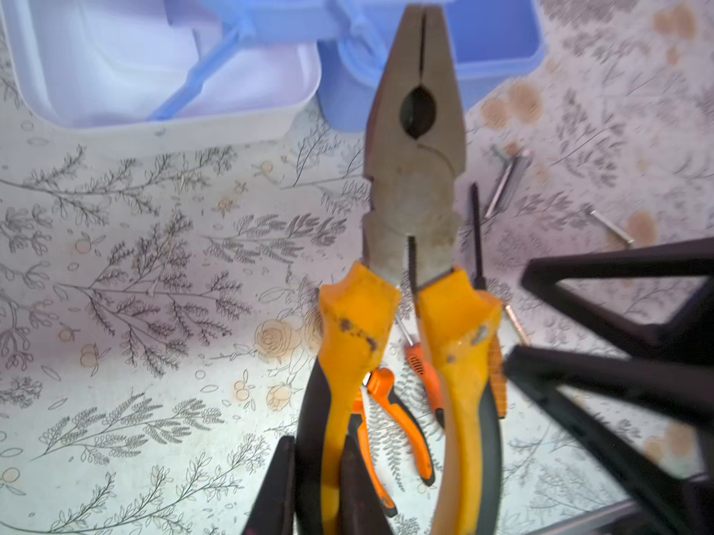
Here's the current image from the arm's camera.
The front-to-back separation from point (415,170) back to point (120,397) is 9.8cm.
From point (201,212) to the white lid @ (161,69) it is 9.8cm.
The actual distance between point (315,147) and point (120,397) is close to 21.9cm.
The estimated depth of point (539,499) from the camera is 28.2cm.
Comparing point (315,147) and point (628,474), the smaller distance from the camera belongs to point (628,474).
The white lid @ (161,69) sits 20.0cm from the camera.
